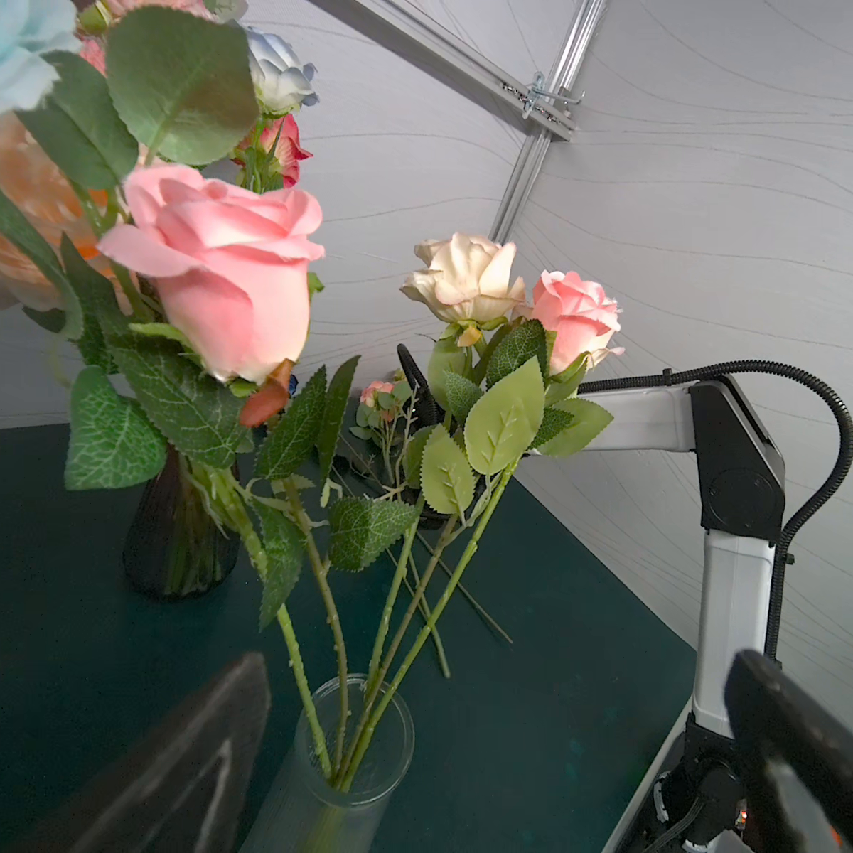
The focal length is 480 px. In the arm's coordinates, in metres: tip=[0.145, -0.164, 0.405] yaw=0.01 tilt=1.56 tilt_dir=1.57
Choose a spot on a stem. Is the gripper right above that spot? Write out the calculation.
Stem: at (381, 709)
Spot straight below the gripper: below the picture
Error right in the picture ≈ 0.019 m
Error up in the picture ≈ 0.118 m
Picture right, in the arm's axes = (cos(yaw), sin(yaw)) = (cos(0.01), sin(0.01)) = (1.000, 0.010)
Picture up, in the arm's axes = (-sin(yaw), cos(yaw)) = (-0.010, 1.000)
Move = error right · picture right + error up · picture up = 0.019 · (1.000, 0.010) + 0.118 · (-0.010, 1.000) = (0.018, 0.118) m
New position = tip + move = (0.145, -0.164) + (0.018, 0.118) = (0.163, -0.046) m
Length of the move = √(0.018² + 0.118²) = 0.119 m
Lined up (within 0.02 m)? 0.119 ≥ 0.02, so no
